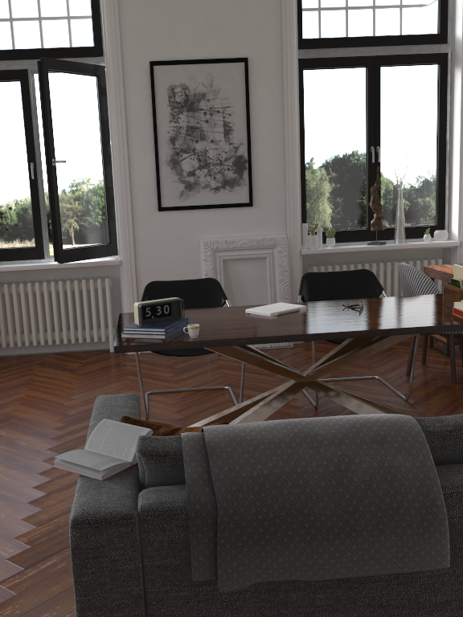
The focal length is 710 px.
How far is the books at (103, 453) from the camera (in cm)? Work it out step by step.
Endpoints: (54, 464), (151, 430)
True size ≈ 34.8 cm
Apparent size = √((151 - 54)² + (464 - 430)²) = 103 px
Depth = focal length · true size / apparent size = 710 · 34.8 / 103 = 239.9 cm
